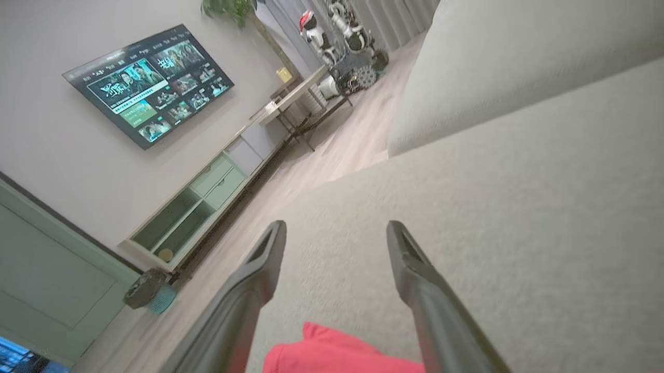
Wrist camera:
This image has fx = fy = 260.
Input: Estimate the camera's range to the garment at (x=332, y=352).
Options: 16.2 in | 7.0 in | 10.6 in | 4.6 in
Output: 7.0 in
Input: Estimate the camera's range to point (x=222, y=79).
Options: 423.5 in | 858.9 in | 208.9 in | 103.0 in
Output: 103.0 in
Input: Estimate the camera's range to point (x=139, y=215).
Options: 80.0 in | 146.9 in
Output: 80.0 in
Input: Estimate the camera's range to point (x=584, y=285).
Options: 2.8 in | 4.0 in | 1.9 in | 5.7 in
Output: 5.7 in
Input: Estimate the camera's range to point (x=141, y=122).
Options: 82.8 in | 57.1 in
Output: 82.8 in
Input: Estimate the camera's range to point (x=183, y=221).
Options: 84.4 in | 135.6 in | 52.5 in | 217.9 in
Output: 84.4 in
